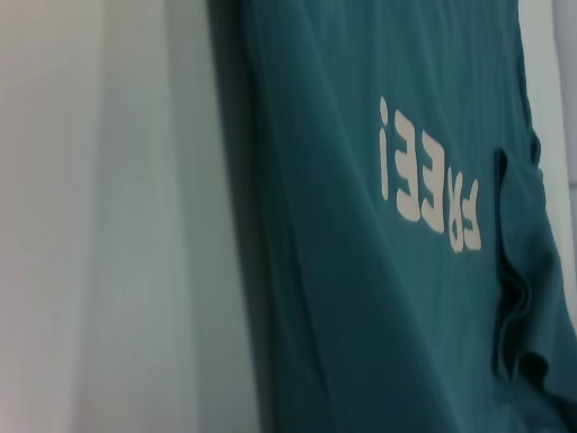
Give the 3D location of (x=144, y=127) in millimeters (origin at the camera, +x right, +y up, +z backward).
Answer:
(-37, 23, -179)

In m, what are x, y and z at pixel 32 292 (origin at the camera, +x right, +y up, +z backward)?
(-0.053, -0.016, -0.142)

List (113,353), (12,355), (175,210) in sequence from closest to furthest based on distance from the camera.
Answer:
(12,355), (113,353), (175,210)

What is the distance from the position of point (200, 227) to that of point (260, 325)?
4.2 cm

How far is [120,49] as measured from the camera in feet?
0.572

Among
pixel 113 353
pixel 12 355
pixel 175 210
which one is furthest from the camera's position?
pixel 175 210

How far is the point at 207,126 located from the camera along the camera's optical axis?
203 mm

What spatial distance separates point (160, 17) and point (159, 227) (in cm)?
5.8

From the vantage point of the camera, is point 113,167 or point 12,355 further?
point 113,167

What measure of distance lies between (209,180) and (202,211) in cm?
1.0

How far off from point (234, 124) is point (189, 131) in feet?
0.080

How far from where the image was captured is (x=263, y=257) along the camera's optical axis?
222mm

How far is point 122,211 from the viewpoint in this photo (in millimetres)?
168

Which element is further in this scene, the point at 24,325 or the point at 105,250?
the point at 105,250

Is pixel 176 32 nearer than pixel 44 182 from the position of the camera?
No

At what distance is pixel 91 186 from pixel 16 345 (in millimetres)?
41

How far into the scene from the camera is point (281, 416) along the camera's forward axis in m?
0.219

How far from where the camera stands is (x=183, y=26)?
0.198 m

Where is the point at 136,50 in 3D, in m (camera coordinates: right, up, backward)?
(-0.039, 0.043, -0.180)

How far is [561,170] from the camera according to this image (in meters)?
0.833

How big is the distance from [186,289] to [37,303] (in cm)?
5.0

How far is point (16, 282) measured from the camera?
5.49 inches

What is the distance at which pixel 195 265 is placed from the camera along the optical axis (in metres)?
0.191
